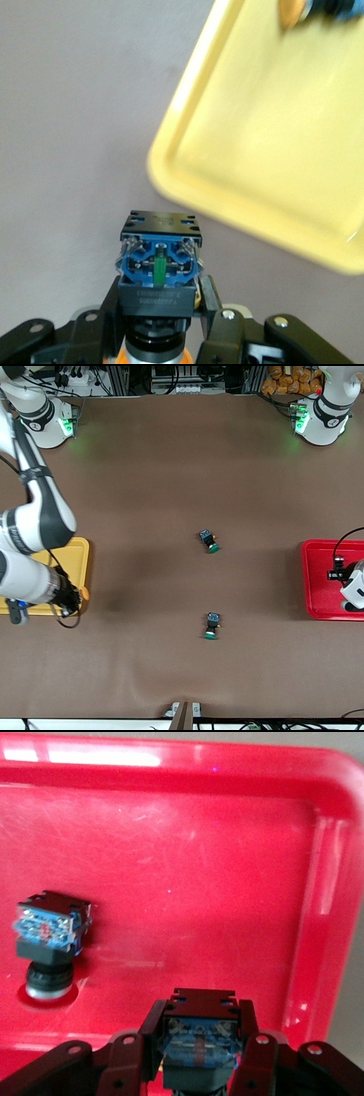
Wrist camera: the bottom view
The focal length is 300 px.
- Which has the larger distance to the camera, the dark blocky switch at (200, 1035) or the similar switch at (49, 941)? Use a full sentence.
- As for the dark blocky switch at (200, 1035) and the similar switch at (49, 941), the farther away is the similar switch.
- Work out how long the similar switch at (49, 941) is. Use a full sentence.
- The real-world length of the similar switch at (49, 941) comes to approximately 7.3 centimeters.
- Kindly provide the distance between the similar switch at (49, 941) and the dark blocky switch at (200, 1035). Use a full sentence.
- The similar switch at (49, 941) and the dark blocky switch at (200, 1035) sit about 11.8 centimeters from each other.
